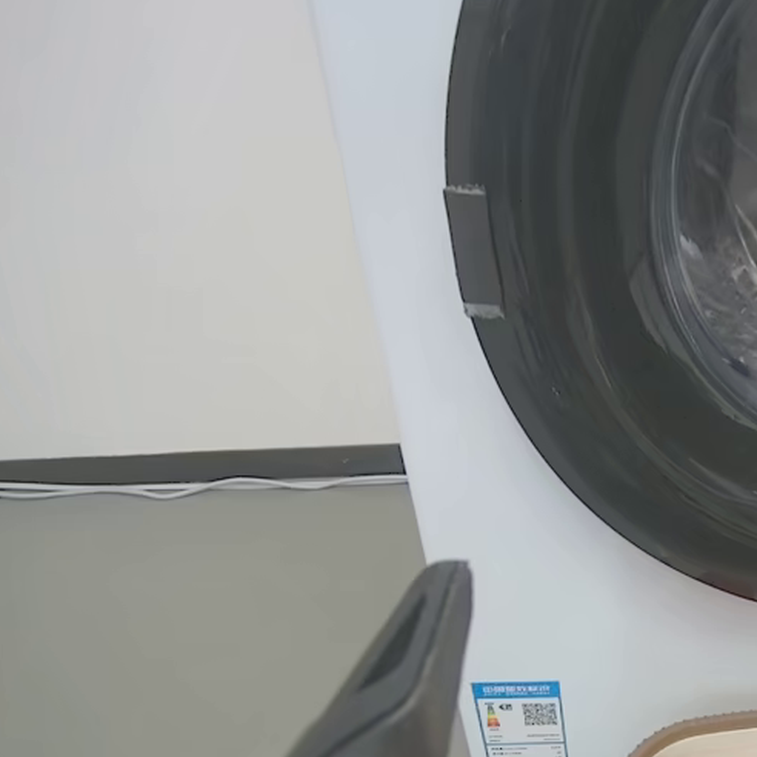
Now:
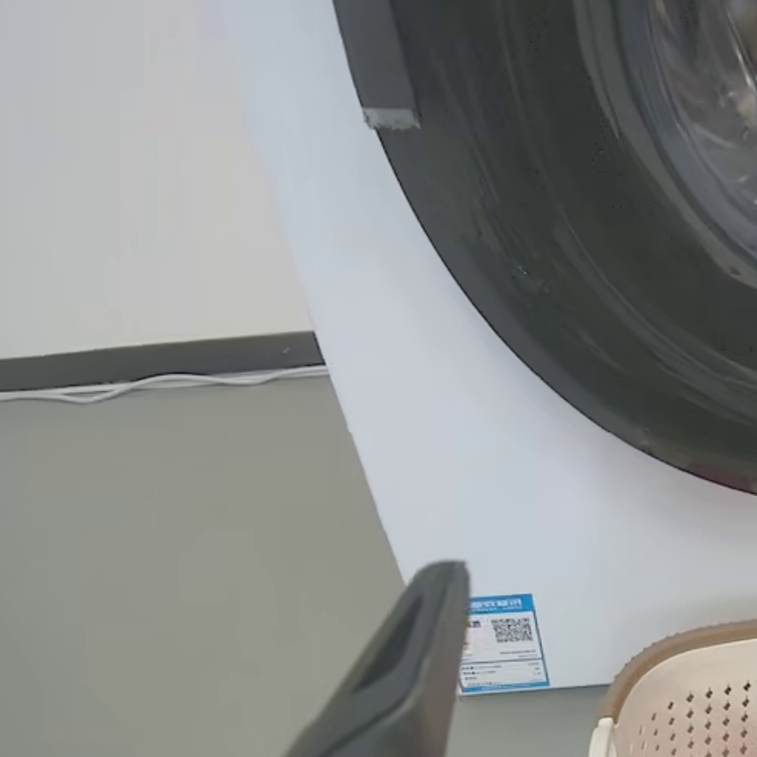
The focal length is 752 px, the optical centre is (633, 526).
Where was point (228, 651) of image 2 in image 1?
[279, 727]
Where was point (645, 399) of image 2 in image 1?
[663, 519]
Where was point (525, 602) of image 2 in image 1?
[552, 688]
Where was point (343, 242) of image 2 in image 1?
[435, 390]
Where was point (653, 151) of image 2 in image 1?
[676, 332]
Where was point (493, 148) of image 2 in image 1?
[555, 329]
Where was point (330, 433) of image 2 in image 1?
[381, 536]
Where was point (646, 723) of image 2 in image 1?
out of view
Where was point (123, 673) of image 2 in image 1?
[184, 742]
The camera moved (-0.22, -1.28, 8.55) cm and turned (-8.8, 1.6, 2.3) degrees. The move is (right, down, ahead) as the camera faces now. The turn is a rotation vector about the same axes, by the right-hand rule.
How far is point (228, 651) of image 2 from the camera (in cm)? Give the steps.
Same point in image 1: (279, 727)
Lens distortion: small
Without the rotation = (279, 727) rotated by (8.8, -1.6, -2.3) degrees = (270, 623)
Shift in x = 270 - 228 = 42 px
Pixels from centre = 270 - 633 = -363 px
Depth = (focal length * move right - pixels from centre * move ahead) / shift = (752 * (-0.22) - (-363) * 8.55) / 42 = (-165.44 - (-3103.65)) / 42 = 2938.21 / 42 = 70.0 cm
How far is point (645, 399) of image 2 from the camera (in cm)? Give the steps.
Same point in image 1: (663, 519)
Lens distortion: small
Without the rotation = (663, 519) rotated by (8.8, -1.6, -2.3) degrees = (640, 402)
Shift in x = 640 - 645 = -5 px, too small to triangulate
Estimated depth: about 38.5 cm
